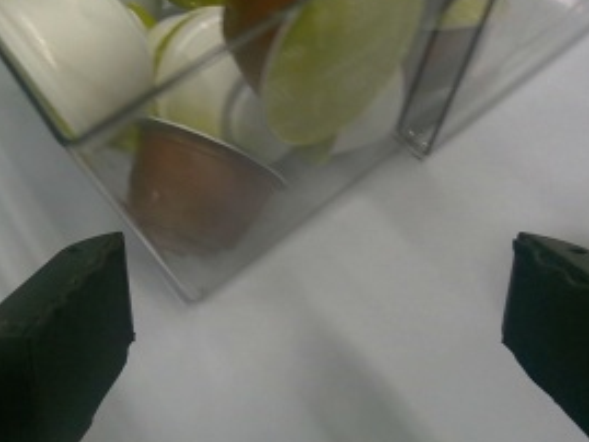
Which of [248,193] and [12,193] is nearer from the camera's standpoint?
[248,193]

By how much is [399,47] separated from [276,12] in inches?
1.86

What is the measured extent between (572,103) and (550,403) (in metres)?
0.13

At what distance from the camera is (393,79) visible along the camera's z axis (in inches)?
5.89

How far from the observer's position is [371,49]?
0.400ft

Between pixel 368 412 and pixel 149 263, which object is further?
pixel 149 263

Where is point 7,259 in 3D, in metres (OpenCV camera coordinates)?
(-0.107, 0.014, 0.172)

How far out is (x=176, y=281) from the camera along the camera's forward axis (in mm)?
167

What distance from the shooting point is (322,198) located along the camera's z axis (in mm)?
186

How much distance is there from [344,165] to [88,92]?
0.10 meters

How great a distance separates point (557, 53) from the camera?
8.87 inches

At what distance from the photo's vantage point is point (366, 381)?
0.15m

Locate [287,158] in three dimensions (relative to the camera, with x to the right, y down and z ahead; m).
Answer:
(-0.002, -0.019, 0.145)

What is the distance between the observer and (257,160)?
0.14m

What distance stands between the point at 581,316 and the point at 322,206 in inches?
4.56

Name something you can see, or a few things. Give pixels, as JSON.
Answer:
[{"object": "clear box", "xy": [195, 281]}]

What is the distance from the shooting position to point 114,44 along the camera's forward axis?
0.398ft

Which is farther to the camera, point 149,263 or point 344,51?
point 149,263
